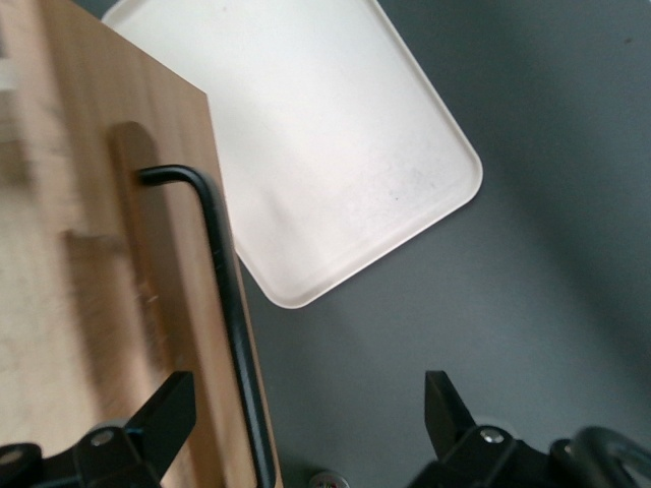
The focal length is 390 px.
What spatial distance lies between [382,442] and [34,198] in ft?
1.40

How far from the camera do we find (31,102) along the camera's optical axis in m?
0.13

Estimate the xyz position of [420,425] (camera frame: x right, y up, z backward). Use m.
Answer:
(0.106, -0.213, -0.458)

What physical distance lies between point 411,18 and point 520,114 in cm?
14.9

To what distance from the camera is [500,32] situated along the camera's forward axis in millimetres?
391

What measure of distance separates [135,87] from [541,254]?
40.4 cm

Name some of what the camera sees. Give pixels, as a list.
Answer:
- black wire handle (233, 301)

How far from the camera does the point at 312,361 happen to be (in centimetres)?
46.3

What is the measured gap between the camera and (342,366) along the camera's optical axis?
46.0 centimetres

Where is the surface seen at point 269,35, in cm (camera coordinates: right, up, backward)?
(-6.6, 22.5, -41.8)

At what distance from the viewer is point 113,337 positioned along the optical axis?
0.461ft

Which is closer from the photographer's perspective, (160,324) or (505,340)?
(160,324)

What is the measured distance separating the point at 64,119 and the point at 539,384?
48.8 centimetres

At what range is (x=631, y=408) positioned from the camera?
428mm

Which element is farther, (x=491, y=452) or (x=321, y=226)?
(x=321, y=226)

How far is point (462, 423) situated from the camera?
10.6 cm

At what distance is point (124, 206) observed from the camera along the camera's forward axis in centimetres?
15.8
